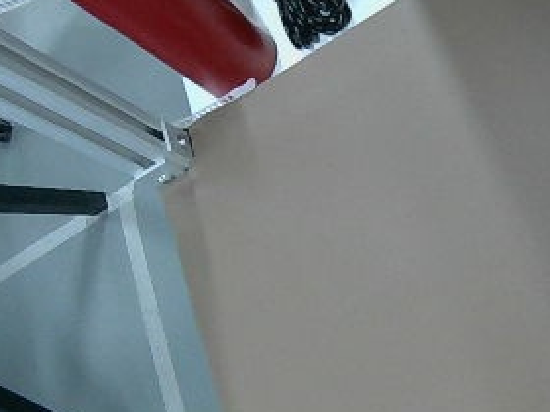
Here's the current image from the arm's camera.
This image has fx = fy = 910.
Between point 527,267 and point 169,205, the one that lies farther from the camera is point 169,205.
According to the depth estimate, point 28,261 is 74.2 inches from the camera.
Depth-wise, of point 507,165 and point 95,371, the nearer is point 507,165.
